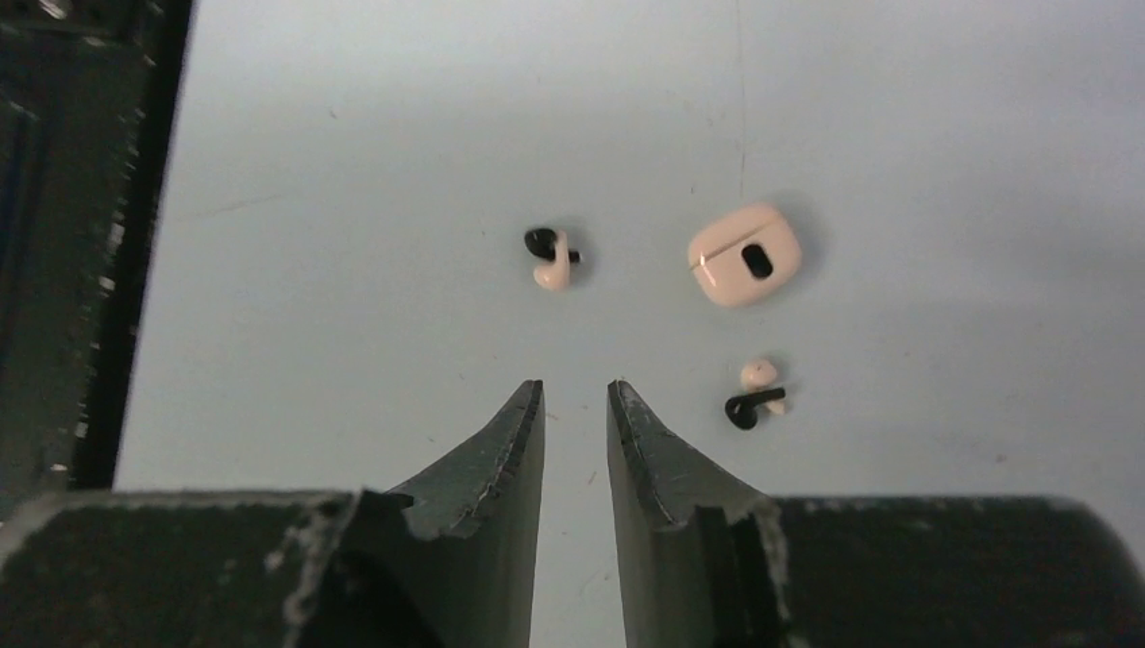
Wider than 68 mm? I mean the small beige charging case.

Nope

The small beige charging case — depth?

286 mm

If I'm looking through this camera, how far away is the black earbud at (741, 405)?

292 mm

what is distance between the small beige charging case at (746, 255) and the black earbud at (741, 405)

75 mm

